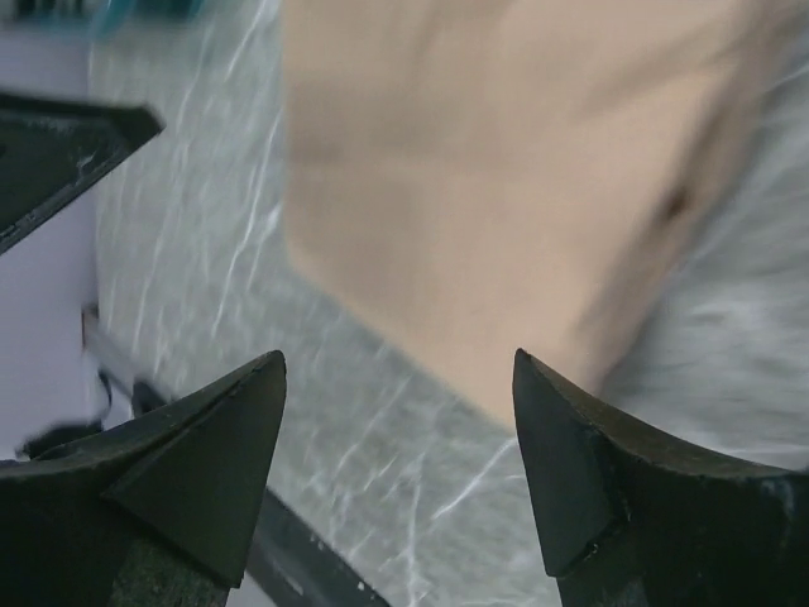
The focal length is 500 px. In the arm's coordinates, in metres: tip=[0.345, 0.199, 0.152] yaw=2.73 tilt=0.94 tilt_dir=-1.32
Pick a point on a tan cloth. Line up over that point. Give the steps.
Tan cloth: pixel (510, 163)
Spot straight below the gripper: (570, 302)
Offset right in the picture ≈ -0.034 m
Offset up in the picture ≈ 0.067 m
Picture right, in the arm's axes = (cos(yaw), sin(yaw)) = (cos(2.73), sin(2.73)) = (-0.916, 0.400)
Picture up, in the arm's axes = (-sin(yaw), cos(yaw)) = (-0.400, -0.916)
Move = offset right × picture right + offset up × picture up = -0.034 × (-0.916, 0.400) + 0.067 × (-0.400, -0.916) = (0.004, -0.075) m
Goal = tip + move = (0.345, 0.199) + (0.004, -0.075) = (0.349, 0.124) m
Length of the move = √(0.004² + (-0.075)²) = 0.075 m
Lined up before moving (within 0.02 m)? 0.075 ≥ 0.02, so no
